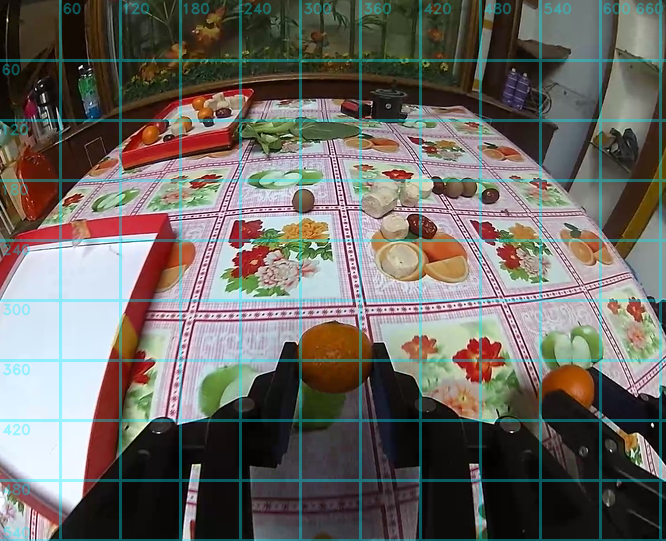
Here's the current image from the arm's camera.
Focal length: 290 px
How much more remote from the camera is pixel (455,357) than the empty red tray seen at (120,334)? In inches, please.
1.3
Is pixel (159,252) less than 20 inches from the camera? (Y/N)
Y.
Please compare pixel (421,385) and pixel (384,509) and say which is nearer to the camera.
pixel (384,509)
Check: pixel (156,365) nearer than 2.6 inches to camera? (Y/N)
N.
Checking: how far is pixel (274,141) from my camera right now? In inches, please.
14.9
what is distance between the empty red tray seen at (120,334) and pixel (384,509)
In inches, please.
7.2
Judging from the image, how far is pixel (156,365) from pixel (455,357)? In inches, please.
7.8
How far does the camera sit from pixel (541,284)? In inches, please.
8.6
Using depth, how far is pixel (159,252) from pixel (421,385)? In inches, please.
8.7
